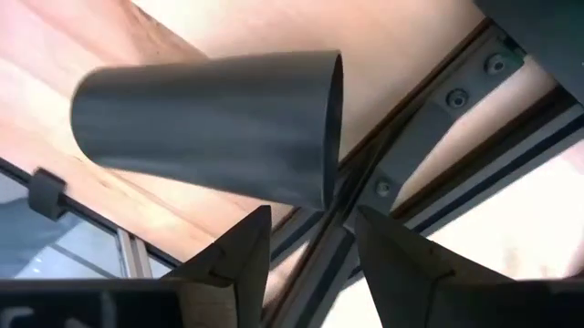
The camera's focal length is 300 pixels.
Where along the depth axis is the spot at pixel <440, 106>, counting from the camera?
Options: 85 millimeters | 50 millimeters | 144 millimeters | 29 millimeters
144 millimeters
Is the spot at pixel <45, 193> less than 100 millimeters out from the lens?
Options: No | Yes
No
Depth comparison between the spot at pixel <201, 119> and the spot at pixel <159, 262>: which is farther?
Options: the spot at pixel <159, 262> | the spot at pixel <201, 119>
the spot at pixel <159, 262>
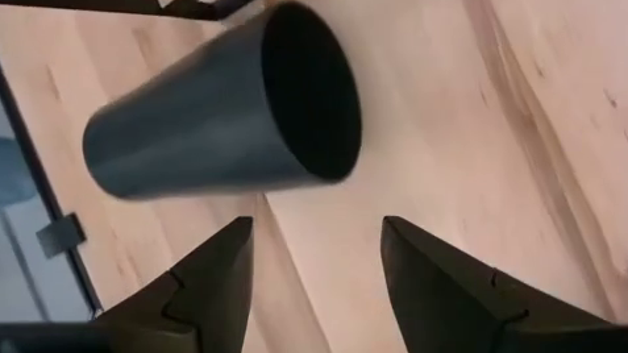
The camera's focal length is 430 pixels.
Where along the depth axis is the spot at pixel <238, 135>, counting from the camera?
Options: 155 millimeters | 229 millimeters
155 millimeters
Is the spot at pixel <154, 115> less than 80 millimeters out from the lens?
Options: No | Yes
No
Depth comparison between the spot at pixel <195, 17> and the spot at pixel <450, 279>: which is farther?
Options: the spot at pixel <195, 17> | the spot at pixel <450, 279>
the spot at pixel <195, 17>
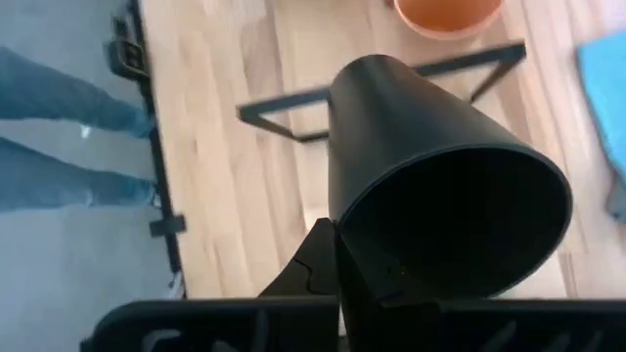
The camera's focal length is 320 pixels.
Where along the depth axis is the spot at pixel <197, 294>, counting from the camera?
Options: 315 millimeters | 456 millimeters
456 millimeters
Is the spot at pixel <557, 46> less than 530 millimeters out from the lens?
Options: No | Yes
Yes
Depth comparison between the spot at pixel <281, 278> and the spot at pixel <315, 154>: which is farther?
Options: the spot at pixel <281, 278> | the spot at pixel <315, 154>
the spot at pixel <315, 154>
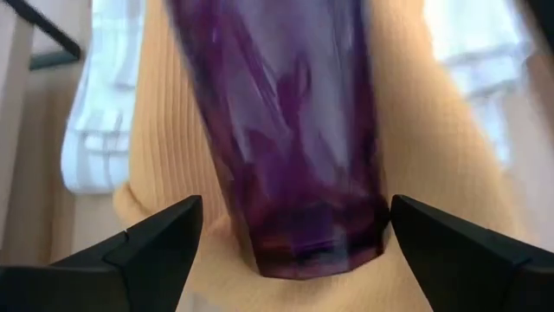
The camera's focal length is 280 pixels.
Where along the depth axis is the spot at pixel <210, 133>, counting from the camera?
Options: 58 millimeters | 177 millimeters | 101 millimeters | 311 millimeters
101 millimeters
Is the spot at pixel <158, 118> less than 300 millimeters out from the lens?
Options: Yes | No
Yes
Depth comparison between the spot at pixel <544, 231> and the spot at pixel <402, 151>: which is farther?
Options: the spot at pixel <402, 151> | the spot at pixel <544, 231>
the spot at pixel <544, 231>
